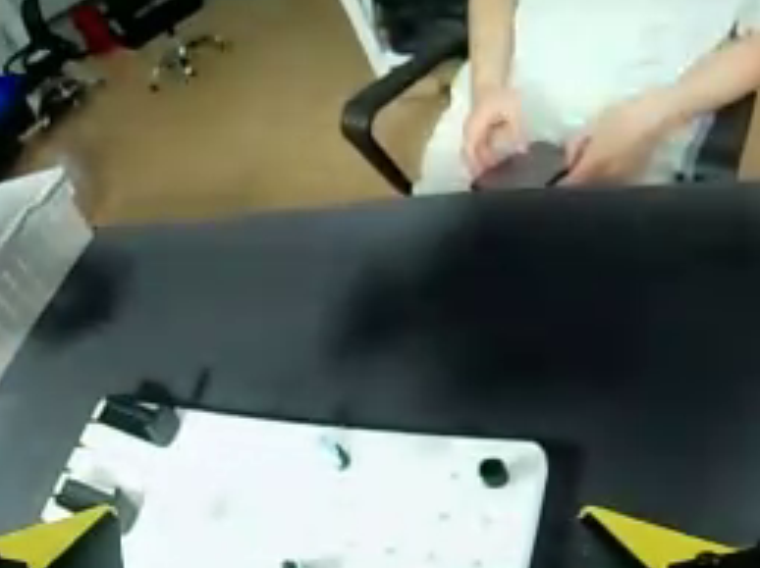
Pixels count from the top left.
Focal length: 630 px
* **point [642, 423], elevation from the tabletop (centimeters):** 0.0
